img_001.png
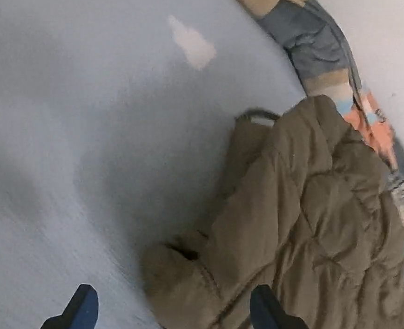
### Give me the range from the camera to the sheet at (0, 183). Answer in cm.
12.9 cm

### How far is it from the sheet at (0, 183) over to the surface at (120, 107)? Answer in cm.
10.8 cm

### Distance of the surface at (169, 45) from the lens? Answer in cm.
28.8 cm

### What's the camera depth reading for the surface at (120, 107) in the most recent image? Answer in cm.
21.0 cm

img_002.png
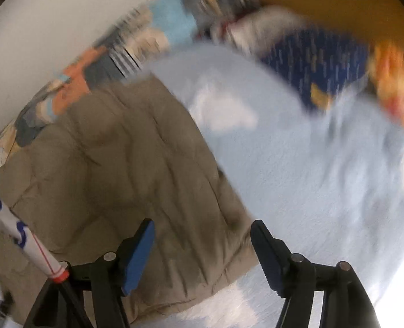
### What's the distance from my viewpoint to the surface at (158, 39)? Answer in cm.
46.7 cm

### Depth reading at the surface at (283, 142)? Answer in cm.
24.2 cm

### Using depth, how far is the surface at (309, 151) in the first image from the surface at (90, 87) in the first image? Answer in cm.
19.2 cm

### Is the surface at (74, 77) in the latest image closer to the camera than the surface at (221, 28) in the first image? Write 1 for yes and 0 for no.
0

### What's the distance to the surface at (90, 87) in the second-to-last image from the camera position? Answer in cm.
19.7 cm

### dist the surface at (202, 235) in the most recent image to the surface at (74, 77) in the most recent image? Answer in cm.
72.9 cm

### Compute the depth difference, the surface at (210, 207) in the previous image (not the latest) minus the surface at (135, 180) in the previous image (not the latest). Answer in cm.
4.7 cm

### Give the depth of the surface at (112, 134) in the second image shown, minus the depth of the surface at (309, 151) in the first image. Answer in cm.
-7.4 cm

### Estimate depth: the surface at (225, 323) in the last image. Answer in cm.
12.7 cm

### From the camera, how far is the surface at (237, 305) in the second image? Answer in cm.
13.8 cm

